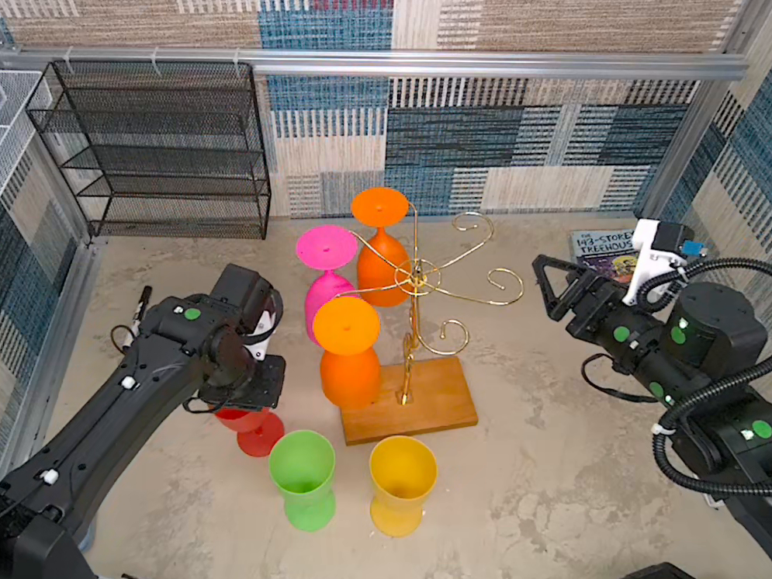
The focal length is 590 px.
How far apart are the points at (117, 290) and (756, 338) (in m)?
1.014
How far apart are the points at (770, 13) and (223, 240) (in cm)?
101.1
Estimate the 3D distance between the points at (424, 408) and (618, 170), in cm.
65.2
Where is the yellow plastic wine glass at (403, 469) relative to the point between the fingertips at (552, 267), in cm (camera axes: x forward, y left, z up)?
10.5, 16.3, -27.0
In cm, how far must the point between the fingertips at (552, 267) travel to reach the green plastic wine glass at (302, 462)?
41.1
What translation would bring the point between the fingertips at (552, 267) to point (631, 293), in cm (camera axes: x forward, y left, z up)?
-9.8, -4.5, -2.8
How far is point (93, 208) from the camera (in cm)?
122.1
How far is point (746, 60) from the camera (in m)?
0.966
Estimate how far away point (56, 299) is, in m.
1.168
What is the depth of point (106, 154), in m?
1.125
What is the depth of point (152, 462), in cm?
91.5
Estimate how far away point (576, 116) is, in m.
1.099
